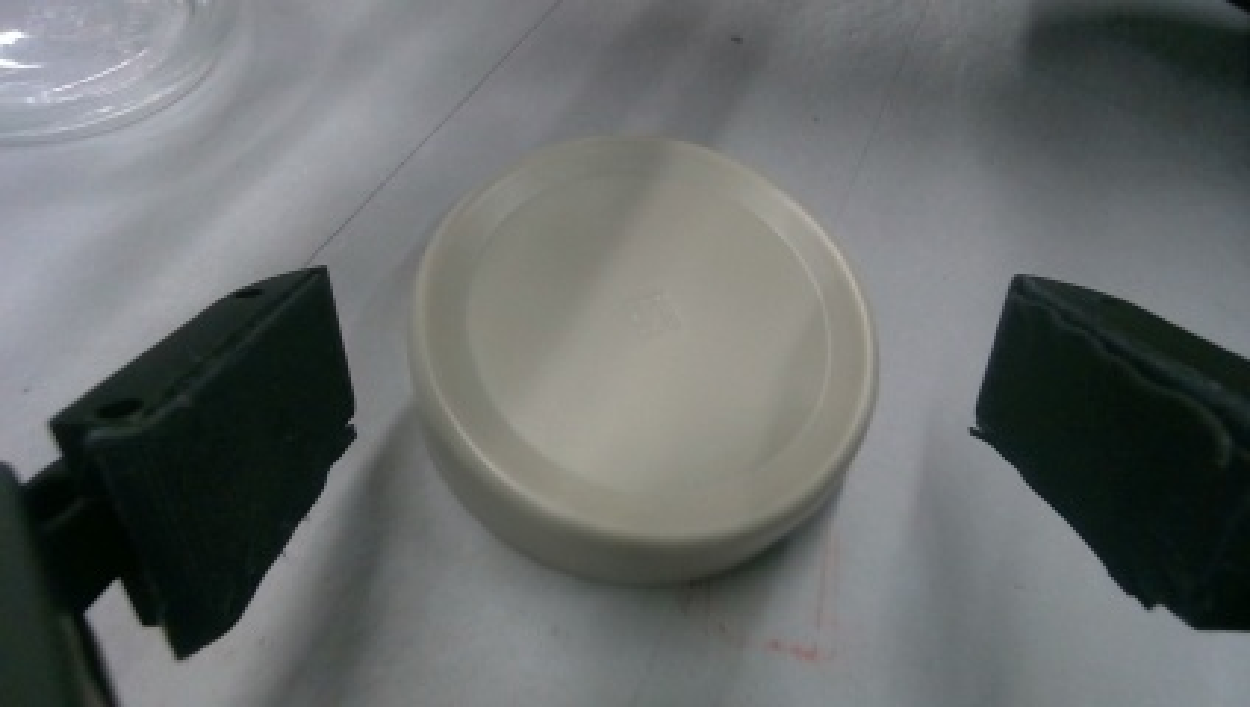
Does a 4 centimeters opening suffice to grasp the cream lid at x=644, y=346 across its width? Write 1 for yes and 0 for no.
0
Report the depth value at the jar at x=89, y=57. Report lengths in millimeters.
141 millimeters
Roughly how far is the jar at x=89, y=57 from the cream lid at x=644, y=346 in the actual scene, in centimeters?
14.2 centimeters
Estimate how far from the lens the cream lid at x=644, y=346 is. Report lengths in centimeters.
10.7 centimeters
